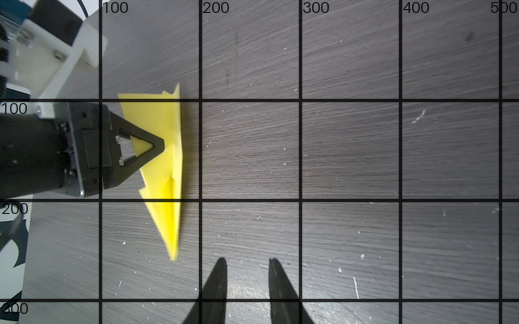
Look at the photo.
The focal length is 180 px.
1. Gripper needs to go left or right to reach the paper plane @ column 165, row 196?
left
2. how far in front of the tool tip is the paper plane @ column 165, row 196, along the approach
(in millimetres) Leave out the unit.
134
